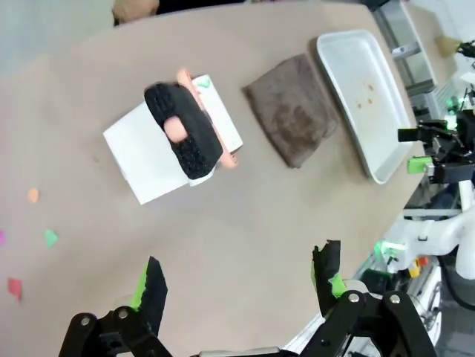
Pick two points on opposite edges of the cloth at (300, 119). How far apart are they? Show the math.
Physical span ≈ 15.7 cm
Opposite edges: (271, 69), (317, 148)
Apparent span = √((317 - 271)² + (148 - 69)²) = 91 px
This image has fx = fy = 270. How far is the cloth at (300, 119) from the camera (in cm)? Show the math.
Distance = focal length · physical span / apparent span = 270 · 15.7 / 91 = 46.6 cm
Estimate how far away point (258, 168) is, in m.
0.416
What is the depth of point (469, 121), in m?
0.270
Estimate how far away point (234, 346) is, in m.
0.383
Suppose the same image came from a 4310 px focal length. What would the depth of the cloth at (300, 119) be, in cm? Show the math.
Distance = focal length · physical span / apparent span = 4310 · 15.7 / 91 = 743.6 cm
